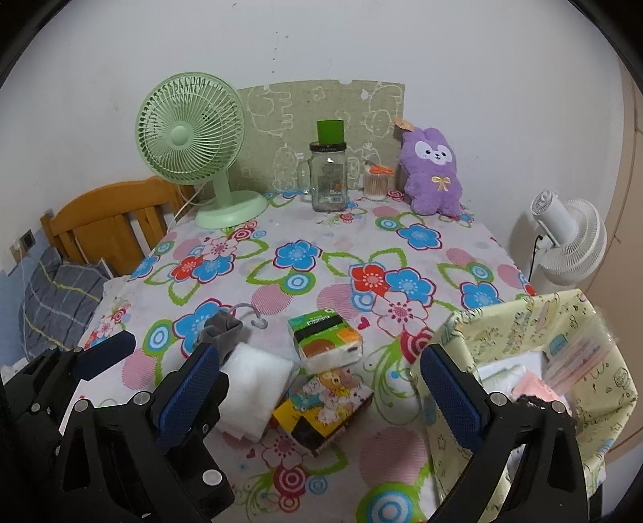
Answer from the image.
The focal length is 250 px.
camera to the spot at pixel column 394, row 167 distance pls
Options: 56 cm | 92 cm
56 cm
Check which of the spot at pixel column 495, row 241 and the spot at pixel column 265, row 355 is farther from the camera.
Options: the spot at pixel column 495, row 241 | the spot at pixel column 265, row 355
the spot at pixel column 495, row 241
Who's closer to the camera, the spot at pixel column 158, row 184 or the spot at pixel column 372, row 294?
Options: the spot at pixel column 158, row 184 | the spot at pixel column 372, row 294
the spot at pixel column 372, row 294
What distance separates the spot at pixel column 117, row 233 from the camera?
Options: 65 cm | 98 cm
65 cm
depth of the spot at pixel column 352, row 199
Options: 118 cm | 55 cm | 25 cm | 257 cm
55 cm
